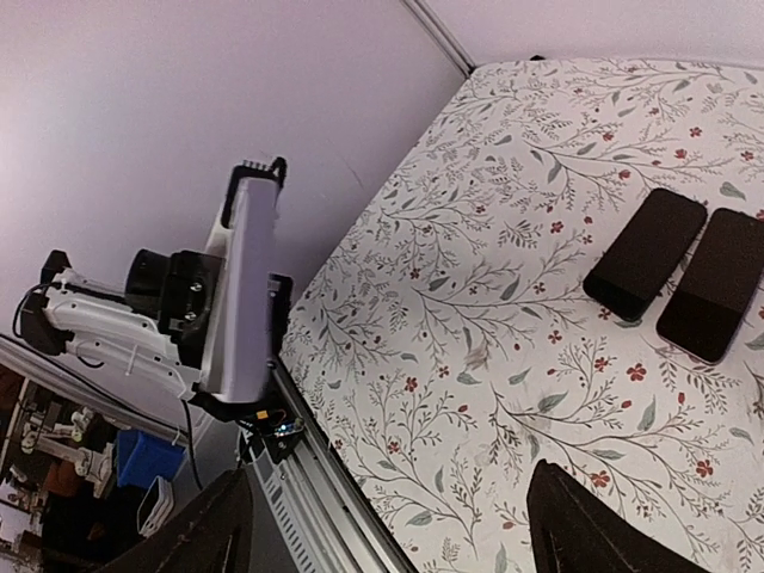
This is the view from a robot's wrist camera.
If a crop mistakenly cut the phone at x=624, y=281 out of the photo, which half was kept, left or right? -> left
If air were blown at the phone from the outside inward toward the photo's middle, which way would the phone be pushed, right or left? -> left
